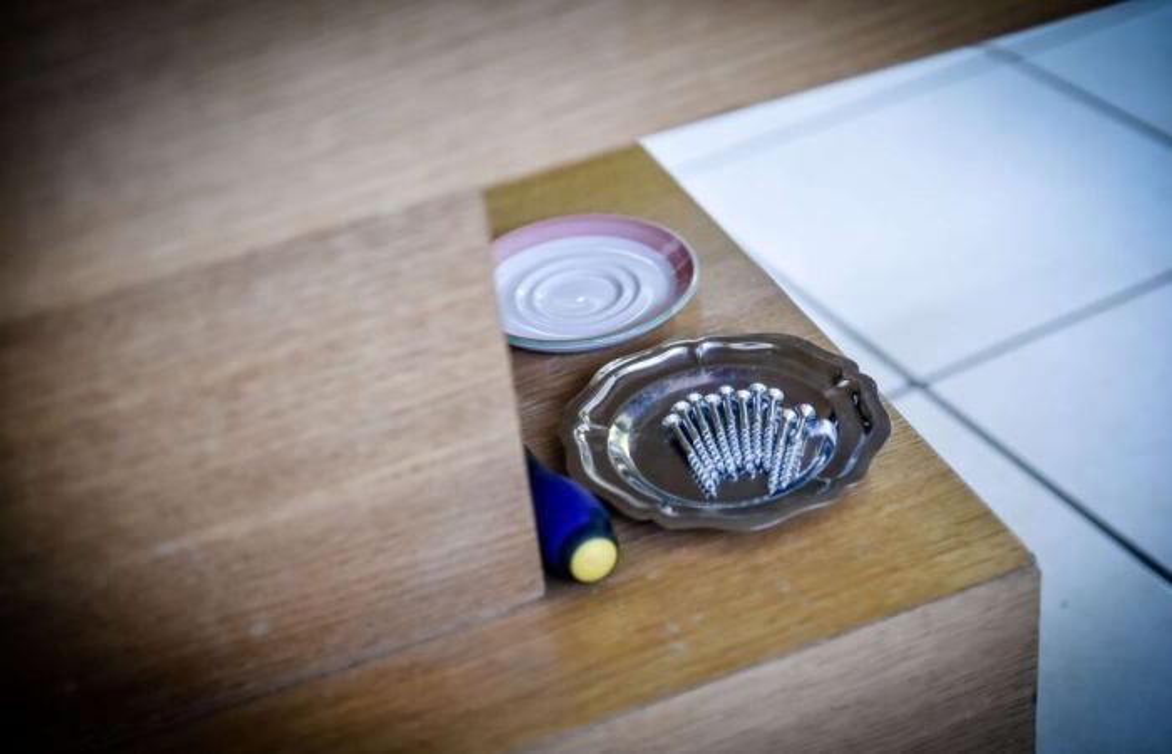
How far is the oval metal dish at (x=705, y=364) from me, looking through this camera? No need to be exact. Tell me briefly.
Answer:
It's roughly 93 cm from the lens.
how far away is the spot at pixel (x=426, y=225) from the oval metal dish at (x=705, y=364)
No need to be exact. Tell me briefly.
Answer:
Somewhere around 28 cm.
Which of the two, the spot at pixel (x=87, y=163) or the spot at pixel (x=365, y=488), is further from the camera? Tell me briefly.
Answer:
I think the spot at pixel (x=365, y=488).
the blue handled tool at (x=571, y=526) further from lens than the spot at pixel (x=426, y=225)
True or false?
Answer:
True
How far is the spot at pixel (x=861, y=441) from me, looking through this camera? No need to be exact. Tell me briefly.
Answer:
87 cm.
Find the real distance, not the image one, between the spot at pixel (x=365, y=488) and the blue handled tool at (x=571, y=526). No need to be exact. Tell me briefly.
Answer:
roughly 11 cm
How far from the spot at pixel (x=87, y=163) is the spot at pixel (x=861, y=441)? No need to be exact. Tell me briefly.
Answer:
~41 cm
